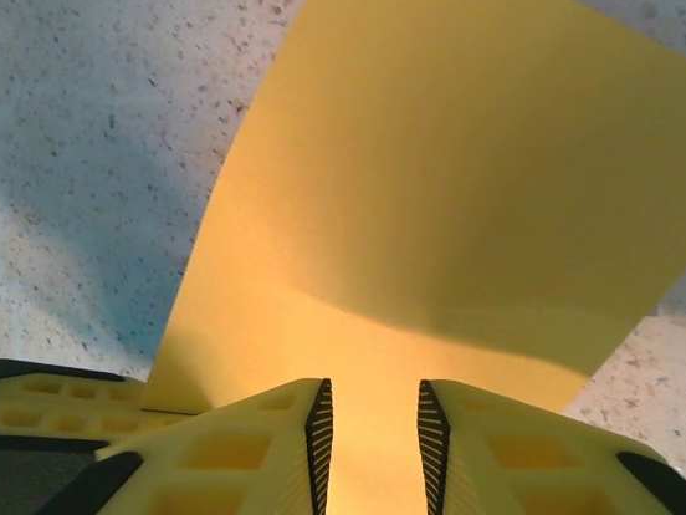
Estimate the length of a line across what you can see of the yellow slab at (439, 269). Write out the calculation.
Real span ≈ 14.8 cm
Edges: (330, 480), (578, 4)
Span in pixels = √((578 - 330)² + (480 - 4)²) = 537 px
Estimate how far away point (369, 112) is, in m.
0.12
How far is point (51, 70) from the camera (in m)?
0.19
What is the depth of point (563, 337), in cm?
11.3
